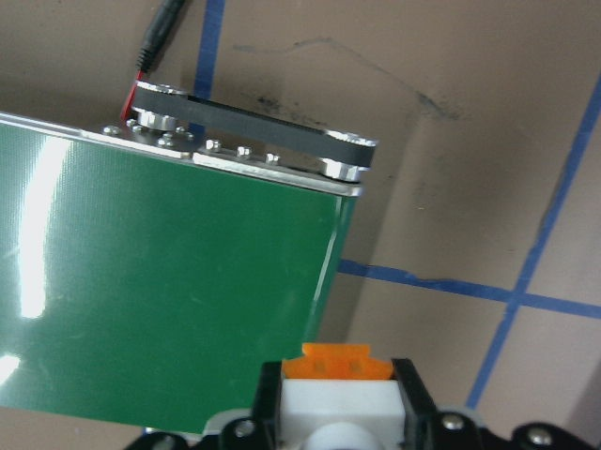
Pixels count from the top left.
- measured depth of the spot at (577,204): 29.0 cm
- spatial distance the spot at (269,347) to the spot at (577,204): 22.4 cm
- true distance the spot at (546,161) to the spot at (362,91): 12.9 cm
- proximity winner the spot at (486,415) vs the spot at (269,347): The spot at (269,347)
- range offset the spot at (362,91) behind the spot at (46,302): 4.5 cm
- the spot at (546,161) distance to camera: 28.0 cm
- depth of the spot at (159,75): 24.8 cm
